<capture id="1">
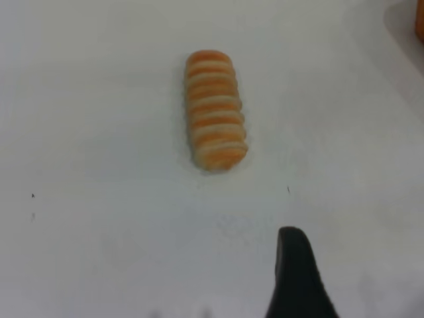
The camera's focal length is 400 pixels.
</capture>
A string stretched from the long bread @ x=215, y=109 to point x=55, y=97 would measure 18.4 centimeters.
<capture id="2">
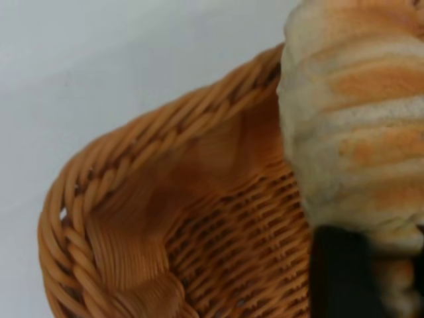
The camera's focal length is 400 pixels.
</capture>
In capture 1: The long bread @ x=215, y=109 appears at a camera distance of 44.9 centimeters.
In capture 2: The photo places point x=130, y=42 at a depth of 24.1 centimeters.
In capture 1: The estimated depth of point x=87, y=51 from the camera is 49.5 centimeters.
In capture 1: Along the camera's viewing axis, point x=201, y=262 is 41.9 centimeters out.
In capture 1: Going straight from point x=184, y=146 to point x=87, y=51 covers 16.8 centimeters.
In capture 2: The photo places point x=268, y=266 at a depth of 23.4 centimeters.
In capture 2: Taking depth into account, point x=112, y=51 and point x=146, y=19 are 2.9 centimeters apart.
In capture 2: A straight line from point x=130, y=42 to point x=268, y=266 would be 15.4 centimeters long.
